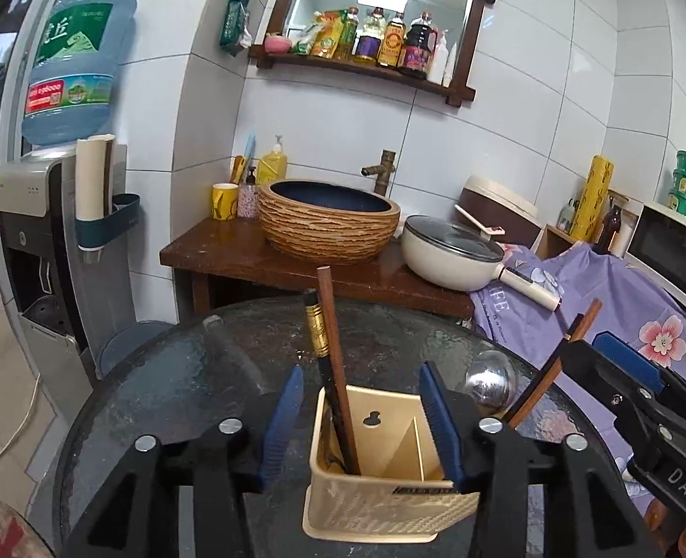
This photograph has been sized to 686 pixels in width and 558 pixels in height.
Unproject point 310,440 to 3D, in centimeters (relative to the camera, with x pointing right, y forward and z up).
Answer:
(-4.0, 31.2, -18.4)

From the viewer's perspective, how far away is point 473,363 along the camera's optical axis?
0.209 m

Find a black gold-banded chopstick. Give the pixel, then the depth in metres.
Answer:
[317, 328], 0.179 metres

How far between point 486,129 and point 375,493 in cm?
114.7

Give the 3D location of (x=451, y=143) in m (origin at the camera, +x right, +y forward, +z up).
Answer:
(0.379, 0.956, 0.489)

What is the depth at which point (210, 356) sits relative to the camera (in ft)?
1.303

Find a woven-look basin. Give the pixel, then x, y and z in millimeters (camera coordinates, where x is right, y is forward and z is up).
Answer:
[328, 225], at (-31, 653, 117)

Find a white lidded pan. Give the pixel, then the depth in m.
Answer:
(452, 254), 0.662 m

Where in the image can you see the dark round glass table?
[190, 378]

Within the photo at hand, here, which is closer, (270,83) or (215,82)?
(215,82)

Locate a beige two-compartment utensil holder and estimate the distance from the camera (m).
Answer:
(388, 501), 0.147 m

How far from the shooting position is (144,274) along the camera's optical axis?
74.5 cm

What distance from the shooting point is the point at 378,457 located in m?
0.218

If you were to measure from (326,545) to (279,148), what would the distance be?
102.2 centimetres

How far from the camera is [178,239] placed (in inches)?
28.37

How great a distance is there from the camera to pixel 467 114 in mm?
903

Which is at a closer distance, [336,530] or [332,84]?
[336,530]

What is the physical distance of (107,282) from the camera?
63.3 centimetres

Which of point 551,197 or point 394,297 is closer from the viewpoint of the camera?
point 394,297

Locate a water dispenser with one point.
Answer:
[43,254]

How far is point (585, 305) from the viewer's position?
0.694 m

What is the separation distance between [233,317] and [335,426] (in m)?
0.349

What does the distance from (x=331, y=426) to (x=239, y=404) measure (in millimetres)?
194
